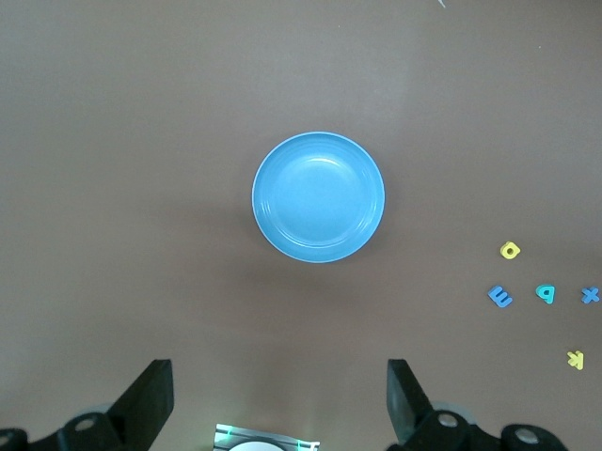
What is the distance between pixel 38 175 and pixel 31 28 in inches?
8.22

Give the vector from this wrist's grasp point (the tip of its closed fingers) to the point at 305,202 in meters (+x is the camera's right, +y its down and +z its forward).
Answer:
(0.012, -0.104, 0.397)

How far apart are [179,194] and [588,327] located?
28.06 inches

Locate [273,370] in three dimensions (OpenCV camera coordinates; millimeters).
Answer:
(-54, 249, 641)

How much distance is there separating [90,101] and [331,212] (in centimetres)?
39.7

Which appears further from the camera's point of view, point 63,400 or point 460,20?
point 63,400

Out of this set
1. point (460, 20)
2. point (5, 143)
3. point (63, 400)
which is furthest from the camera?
point (63, 400)

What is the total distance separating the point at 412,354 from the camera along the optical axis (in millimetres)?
629

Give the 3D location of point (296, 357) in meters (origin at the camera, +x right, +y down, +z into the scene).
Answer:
(-0.012, 0.223, 0.634)

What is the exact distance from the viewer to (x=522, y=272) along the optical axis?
591 millimetres

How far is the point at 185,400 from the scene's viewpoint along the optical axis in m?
0.659

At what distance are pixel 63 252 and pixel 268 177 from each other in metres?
0.365

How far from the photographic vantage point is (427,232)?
0.577m

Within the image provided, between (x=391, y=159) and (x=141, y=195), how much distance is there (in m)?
0.392

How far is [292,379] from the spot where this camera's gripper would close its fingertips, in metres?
0.521

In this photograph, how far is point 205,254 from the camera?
0.591m

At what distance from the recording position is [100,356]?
0.640 meters

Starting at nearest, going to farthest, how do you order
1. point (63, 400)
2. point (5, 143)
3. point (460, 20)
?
1. point (460, 20)
2. point (5, 143)
3. point (63, 400)

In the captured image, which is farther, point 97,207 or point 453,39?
point 97,207

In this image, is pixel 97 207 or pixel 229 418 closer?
pixel 97 207

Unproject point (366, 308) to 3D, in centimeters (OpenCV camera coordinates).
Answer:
(10.4, 13.2, 60.9)

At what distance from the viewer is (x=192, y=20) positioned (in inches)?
20.06

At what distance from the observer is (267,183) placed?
547mm

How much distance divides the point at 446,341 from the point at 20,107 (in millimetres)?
771

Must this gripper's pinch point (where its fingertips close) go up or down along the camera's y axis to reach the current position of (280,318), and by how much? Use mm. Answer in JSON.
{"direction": "down", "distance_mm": 89}

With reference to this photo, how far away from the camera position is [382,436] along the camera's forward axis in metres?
0.670

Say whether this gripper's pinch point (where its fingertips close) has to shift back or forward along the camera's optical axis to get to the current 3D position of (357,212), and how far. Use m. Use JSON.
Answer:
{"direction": "forward", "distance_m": 0.396}
